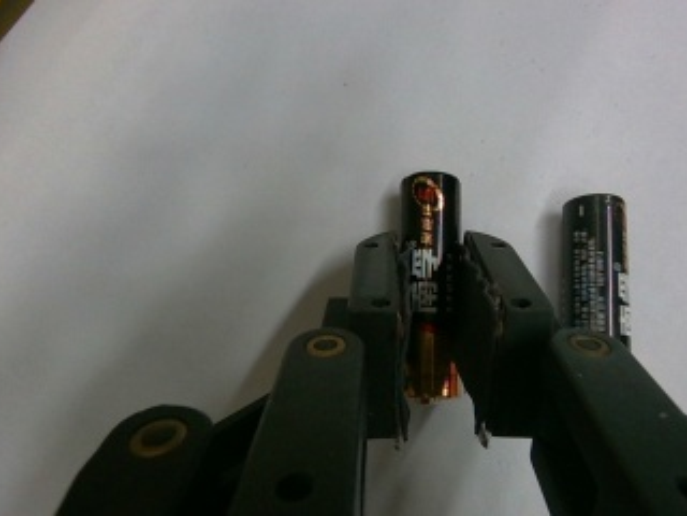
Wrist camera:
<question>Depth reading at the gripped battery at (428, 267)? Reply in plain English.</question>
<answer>In camera coordinates, the gripped battery at (428, 267) has a depth of 3.5 inches.</answer>
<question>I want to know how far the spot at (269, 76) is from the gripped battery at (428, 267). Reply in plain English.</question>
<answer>The 3D distance between the spot at (269, 76) and the gripped battery at (428, 267) comes to 2.6 inches.</answer>
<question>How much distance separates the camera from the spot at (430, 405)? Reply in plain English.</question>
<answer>The z-distance from the camera to the spot at (430, 405) is 4.0 inches.</answer>
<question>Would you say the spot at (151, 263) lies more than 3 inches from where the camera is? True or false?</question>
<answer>true</answer>
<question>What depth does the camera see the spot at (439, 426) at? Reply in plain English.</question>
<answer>Measured from the camera, the spot at (439, 426) is 3.9 inches away.</answer>
